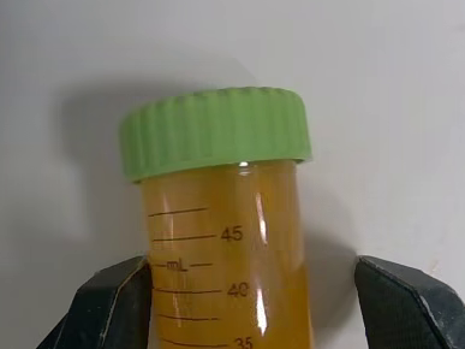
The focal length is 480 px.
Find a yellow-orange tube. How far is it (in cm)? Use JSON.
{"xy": [230, 341], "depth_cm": 8.8}
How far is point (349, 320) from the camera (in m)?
0.106
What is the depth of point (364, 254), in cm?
10.6
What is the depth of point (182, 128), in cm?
8.4
